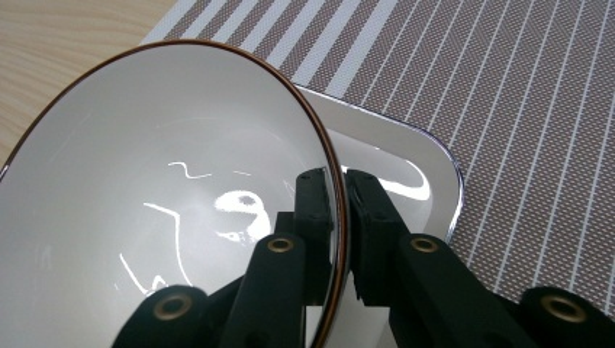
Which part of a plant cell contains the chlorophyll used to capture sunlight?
The chloroplast
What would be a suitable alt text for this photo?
A dark robotic gripper holds the rim of a white bowl above a pale dish on a striped mat.
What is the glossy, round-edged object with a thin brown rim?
It is a white bowl.
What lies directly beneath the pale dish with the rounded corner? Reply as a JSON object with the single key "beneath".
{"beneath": "striped placemat"}
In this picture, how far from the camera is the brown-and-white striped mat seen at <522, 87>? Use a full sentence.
The z-distance from the camera to the brown-and-white striped mat seen at <522, 87> is 0.168 meters.
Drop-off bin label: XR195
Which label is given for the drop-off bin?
XR195
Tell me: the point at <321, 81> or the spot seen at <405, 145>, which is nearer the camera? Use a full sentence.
Of the point at <321, 81> and the spot seen at <405, 145>, nearest the camera position is the spot seen at <405, 145>.
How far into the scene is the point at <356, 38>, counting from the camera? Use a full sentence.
The distance from the camera to the point at <356, 38> is 0.197 meters.
